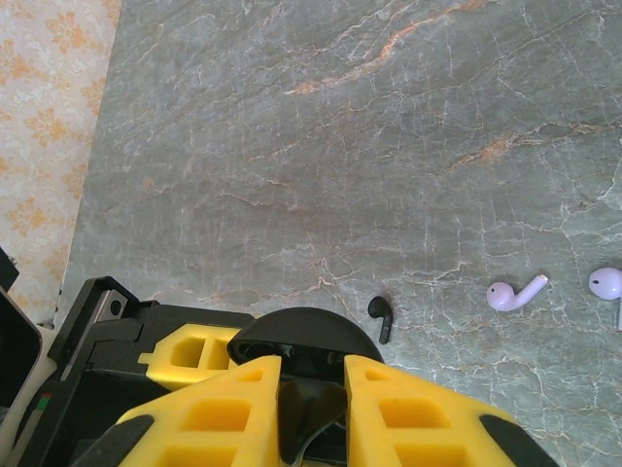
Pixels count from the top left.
viewer distance to the black earbud at (314,416)	86 millimetres
point (436,173) depth estimate	251 millimetres
point (269,234) depth (from camera)	332 millimetres
d_depth(point (38,304), point (401,161))	362 millimetres
